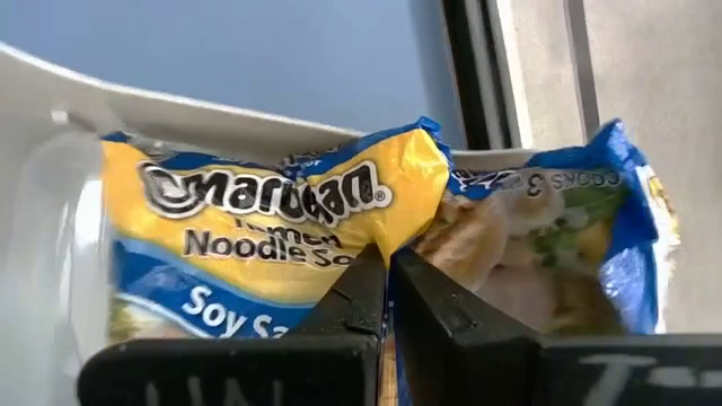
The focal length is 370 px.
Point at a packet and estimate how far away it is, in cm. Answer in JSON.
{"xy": [241, 232], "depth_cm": 10.8}
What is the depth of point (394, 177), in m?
0.098
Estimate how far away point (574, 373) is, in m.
0.037
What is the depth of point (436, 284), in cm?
7.7
